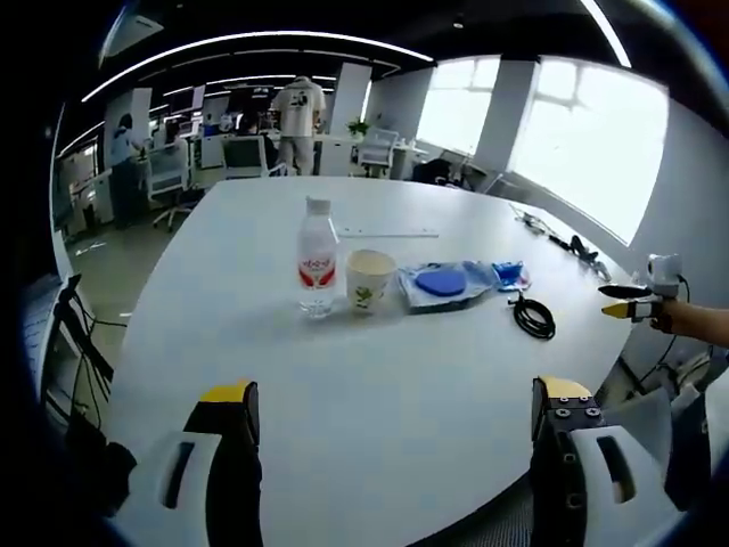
| estimated depth of the big white table @ <376, 365> (centimetres) | 29.8 |
| the paper cup @ <369, 279> distance from lens (centimetres) | 33.3 |
| the paper cup @ <369, 279> span across (centimetres) | 6.6 |
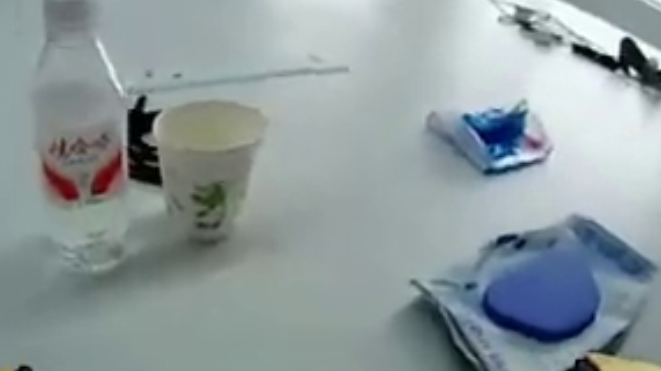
| estimated depth of the paper cup @ <207, 170> (centimetres) | 29.8 |
| the small blue packet @ <492, 135> distance from lens (centimetres) | 51.1 |
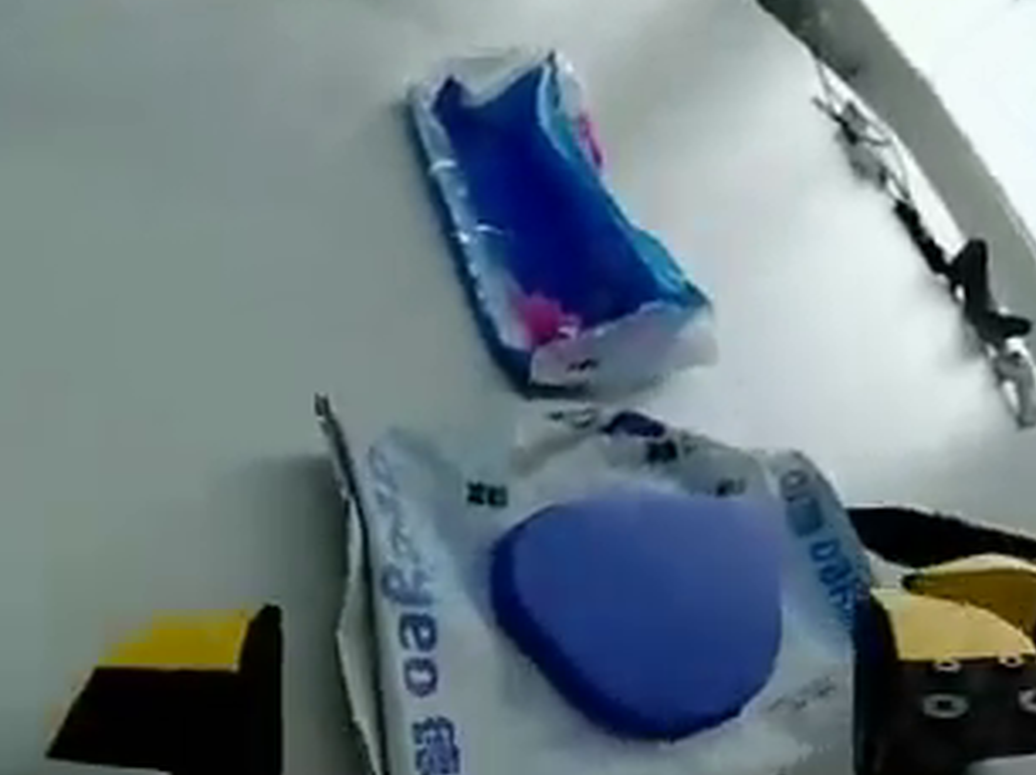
| estimated depth of the white plastic packet @ <512, 742> (centimetres) | 14.5 |
| the blue tissue pack @ <546, 211> distance from lens (centimetres) | 26.6 |
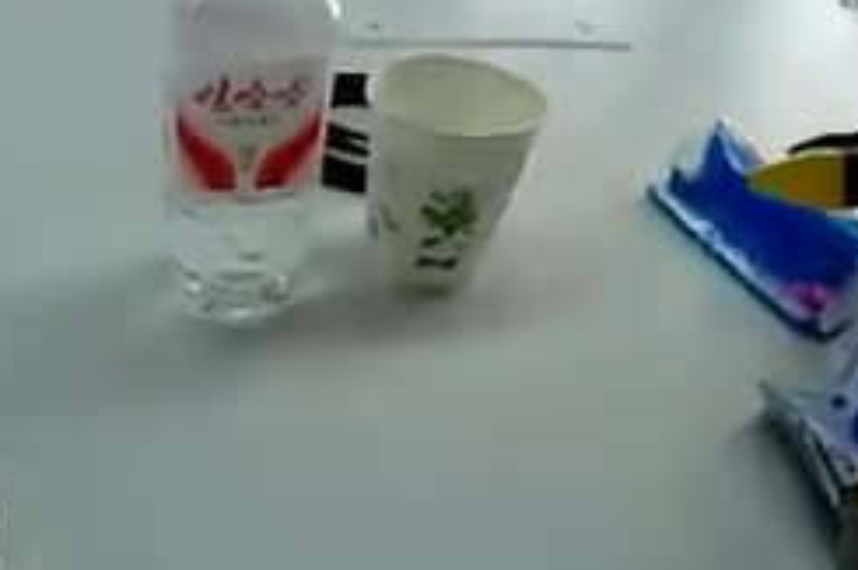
| estimated depth of the blue packet @ <768, 229> (centimetres) | 36.1 |
| the paper cup @ <450, 166> distance from lens (centimetres) | 26.7 |
